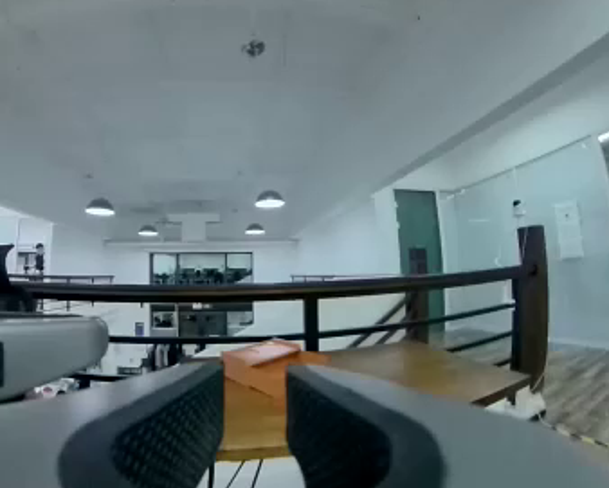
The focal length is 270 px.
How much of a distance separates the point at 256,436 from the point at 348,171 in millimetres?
3876

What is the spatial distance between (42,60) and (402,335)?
4974 mm

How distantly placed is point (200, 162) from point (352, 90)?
119.45 inches

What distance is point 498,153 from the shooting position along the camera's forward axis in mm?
3564

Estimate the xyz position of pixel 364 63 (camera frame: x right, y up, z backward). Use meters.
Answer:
(0.779, 2.138, -2.902)

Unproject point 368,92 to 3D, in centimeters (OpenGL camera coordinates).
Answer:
(84.9, 189.3, -316.5)

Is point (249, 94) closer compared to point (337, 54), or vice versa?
point (337, 54)

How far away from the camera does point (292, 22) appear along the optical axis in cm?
221.5

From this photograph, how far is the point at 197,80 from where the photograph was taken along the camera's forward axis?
9.198 feet

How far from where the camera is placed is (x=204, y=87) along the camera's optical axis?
9.664 ft

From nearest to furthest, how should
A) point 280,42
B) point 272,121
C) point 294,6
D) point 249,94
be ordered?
point 294,6 → point 280,42 → point 249,94 → point 272,121

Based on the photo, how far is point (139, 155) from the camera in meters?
4.129

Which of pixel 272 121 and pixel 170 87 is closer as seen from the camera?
pixel 170 87

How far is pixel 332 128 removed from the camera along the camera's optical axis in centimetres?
425.8

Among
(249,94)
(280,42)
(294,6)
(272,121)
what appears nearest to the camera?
(294,6)

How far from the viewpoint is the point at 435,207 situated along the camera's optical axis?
4558mm

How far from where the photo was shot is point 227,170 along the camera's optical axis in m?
5.210

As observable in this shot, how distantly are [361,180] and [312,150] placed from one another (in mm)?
1607

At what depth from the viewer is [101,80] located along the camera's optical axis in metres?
2.360

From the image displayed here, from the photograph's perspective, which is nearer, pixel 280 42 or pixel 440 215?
pixel 280 42

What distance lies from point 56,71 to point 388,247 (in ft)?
16.375

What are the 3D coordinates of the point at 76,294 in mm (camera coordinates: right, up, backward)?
(-899, -211, -847)

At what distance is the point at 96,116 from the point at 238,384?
4136 mm
